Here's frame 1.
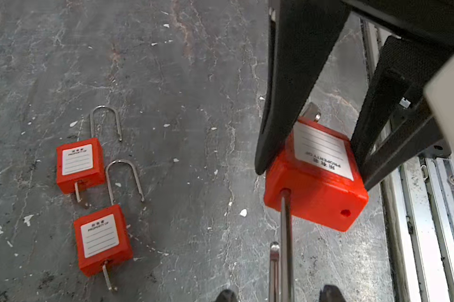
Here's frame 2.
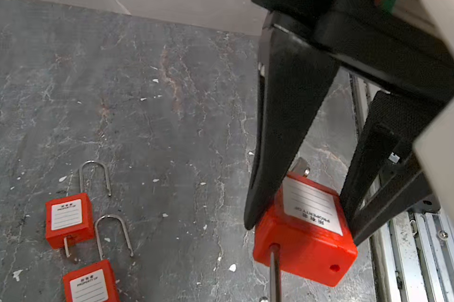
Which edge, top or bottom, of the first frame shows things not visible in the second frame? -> bottom
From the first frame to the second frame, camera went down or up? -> up
